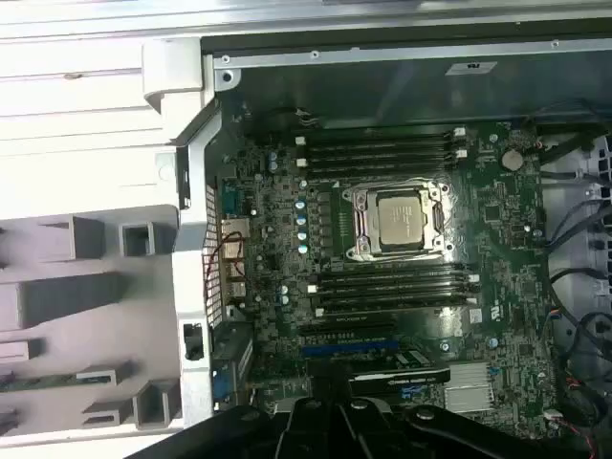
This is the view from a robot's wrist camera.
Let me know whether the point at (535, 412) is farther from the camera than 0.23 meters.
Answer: yes
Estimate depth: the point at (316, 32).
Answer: 0.212 meters
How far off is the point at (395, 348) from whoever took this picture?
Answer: 0.338 meters
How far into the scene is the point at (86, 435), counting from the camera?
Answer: 0.364 meters
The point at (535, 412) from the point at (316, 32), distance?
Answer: 0.382 meters
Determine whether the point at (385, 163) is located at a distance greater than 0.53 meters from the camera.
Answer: no
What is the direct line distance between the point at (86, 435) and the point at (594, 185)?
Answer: 0.550 meters
